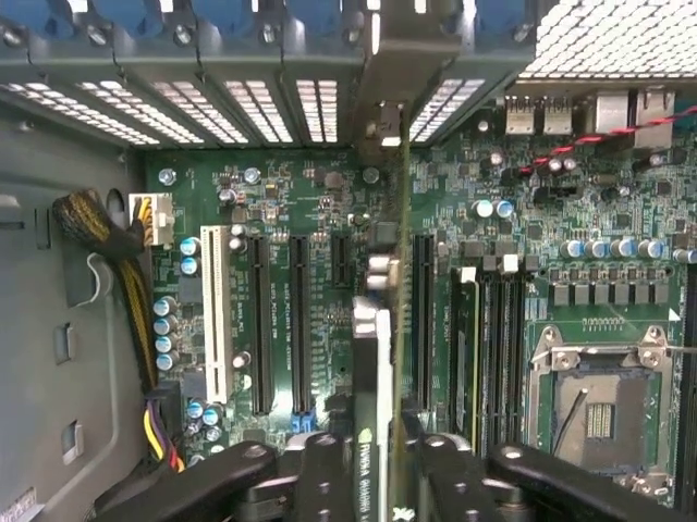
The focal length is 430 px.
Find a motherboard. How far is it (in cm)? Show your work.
Location: (546, 280)
Opposite edges: (155, 301), (683, 318)
Apparent span = sqrt((683 - 155)**2 + (318 - 301)**2) = 528 px
True span ~ 27.1 cm
Distance from the camera = focal length * true span / apparent span = 430 * 27.1 / 528 = 22.1 cm
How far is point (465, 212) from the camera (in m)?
0.216
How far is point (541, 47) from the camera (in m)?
0.147
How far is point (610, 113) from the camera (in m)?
0.186
